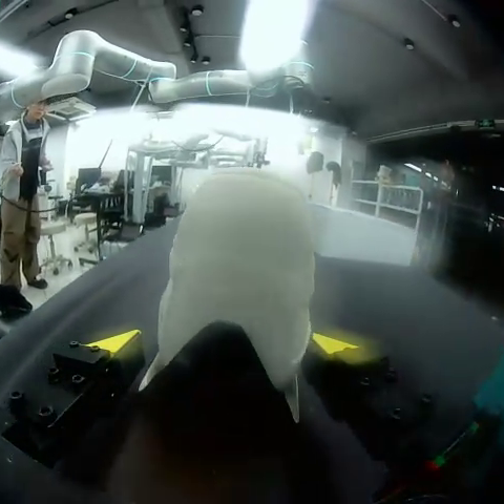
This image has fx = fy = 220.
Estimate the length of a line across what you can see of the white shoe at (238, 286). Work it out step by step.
True size ≈ 5.0 cm
Edge pixels: (169, 273), (310, 300)
Size in the image = √((310 − 169)² + (300 − 273)²) = 144 px
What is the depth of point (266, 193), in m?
0.066
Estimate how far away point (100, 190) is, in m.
1.755
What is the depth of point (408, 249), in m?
0.418
